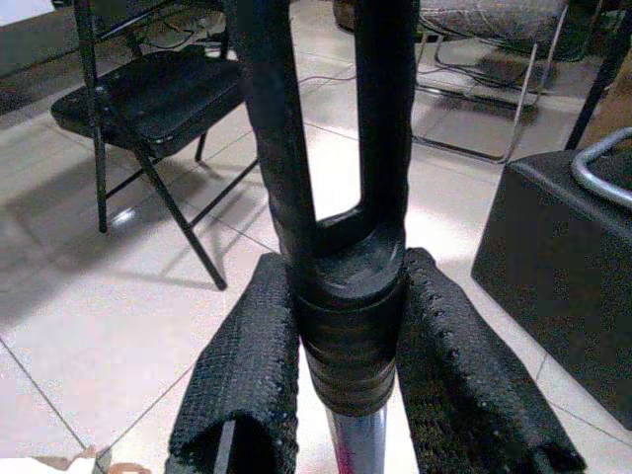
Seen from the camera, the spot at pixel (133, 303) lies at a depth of 89.2 cm.
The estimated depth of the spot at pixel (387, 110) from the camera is 6.6 cm.
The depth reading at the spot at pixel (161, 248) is 100.2 cm.
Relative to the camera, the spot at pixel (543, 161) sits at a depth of 67.2 cm.
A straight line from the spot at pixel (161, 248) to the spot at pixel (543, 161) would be 85.8 cm long.
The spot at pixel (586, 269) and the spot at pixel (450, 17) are 70.7 cm apart.
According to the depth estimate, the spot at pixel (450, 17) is 98.9 cm from the camera.
